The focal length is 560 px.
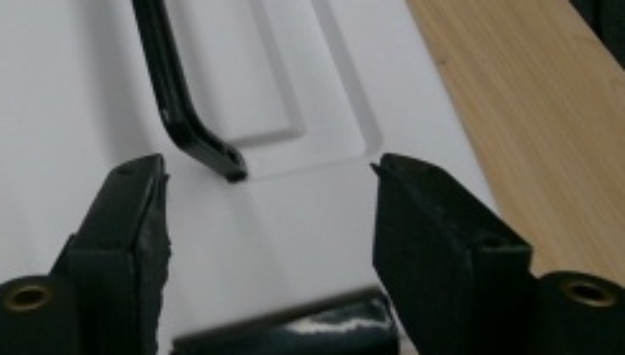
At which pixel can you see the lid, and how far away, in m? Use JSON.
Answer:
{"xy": [31, 83], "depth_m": 0.181}

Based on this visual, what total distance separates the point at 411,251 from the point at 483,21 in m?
0.385

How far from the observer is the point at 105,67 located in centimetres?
19.0

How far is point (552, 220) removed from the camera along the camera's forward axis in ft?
1.262

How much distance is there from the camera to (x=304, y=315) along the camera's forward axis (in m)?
0.177

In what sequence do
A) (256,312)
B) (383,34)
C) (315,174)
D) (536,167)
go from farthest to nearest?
(536,167) > (383,34) > (315,174) > (256,312)

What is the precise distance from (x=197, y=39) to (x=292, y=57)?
3.7 cm

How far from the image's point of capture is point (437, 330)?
8.3 centimetres

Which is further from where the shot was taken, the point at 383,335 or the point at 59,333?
the point at 383,335

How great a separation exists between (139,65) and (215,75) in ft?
0.094

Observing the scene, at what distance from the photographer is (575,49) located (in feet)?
1.460

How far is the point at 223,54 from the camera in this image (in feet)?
0.684

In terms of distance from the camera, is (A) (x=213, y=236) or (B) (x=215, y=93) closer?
(A) (x=213, y=236)

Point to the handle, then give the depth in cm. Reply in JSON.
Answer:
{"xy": [164, 44], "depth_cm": 15.8}

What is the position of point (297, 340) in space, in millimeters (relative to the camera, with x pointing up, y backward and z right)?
(-50, -173, -5)

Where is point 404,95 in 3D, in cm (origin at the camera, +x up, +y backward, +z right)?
(3.1, -21.6, 3.4)

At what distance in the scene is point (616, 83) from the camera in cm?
44.2

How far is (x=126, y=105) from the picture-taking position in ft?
0.614

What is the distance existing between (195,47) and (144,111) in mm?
35
